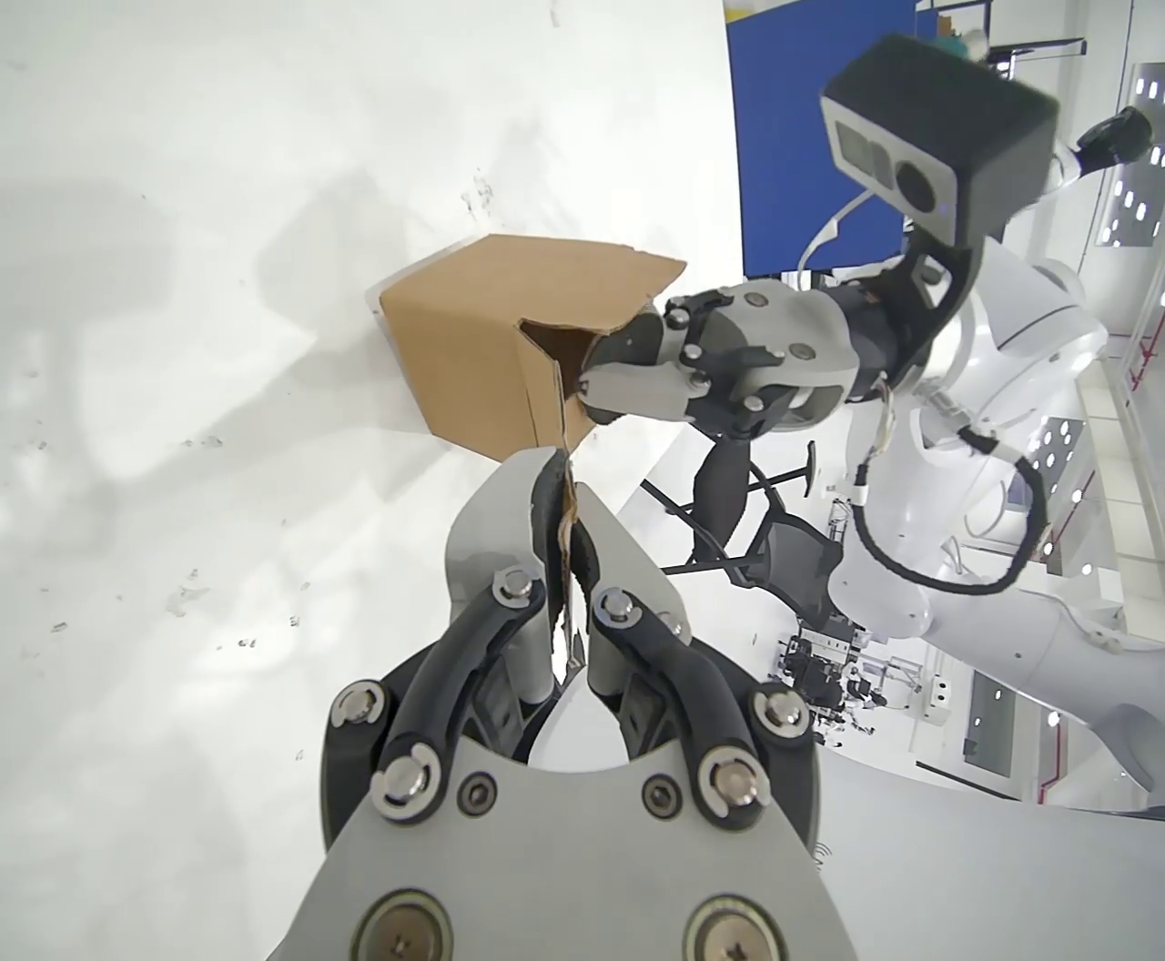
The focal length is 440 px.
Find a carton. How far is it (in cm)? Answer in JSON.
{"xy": [464, 362], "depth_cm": 18.7}
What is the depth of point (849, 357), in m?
0.183
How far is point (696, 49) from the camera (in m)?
0.381
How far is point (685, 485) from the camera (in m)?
2.270
